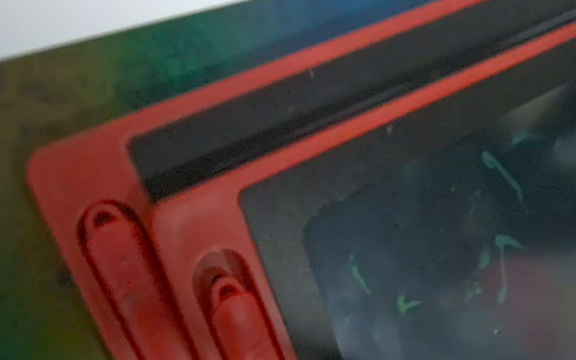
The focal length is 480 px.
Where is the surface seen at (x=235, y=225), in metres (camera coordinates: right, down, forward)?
(-0.010, 0.009, 0.096)

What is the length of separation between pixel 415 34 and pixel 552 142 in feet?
0.14

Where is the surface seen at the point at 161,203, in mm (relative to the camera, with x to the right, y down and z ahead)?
(-23, 5, 93)

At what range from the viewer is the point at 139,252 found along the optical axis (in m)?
0.10

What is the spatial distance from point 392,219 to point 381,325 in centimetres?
2.4

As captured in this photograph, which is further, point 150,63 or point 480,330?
point 480,330

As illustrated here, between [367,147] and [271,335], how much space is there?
0.136 ft

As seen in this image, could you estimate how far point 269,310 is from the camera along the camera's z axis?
9.9cm

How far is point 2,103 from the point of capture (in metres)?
0.09

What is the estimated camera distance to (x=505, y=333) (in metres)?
0.12

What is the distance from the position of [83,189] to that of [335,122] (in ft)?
0.16

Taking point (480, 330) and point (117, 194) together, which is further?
point (480, 330)

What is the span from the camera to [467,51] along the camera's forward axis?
0.365 feet

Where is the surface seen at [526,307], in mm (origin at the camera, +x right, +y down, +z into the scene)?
(64, 32, 121)

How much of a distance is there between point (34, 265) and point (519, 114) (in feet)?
0.35

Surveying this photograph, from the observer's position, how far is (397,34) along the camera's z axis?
10.5 centimetres

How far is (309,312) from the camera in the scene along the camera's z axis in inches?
4.02

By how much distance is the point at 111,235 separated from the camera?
0.09 metres

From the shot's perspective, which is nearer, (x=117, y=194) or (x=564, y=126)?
(x=117, y=194)

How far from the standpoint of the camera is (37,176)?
0.295 ft
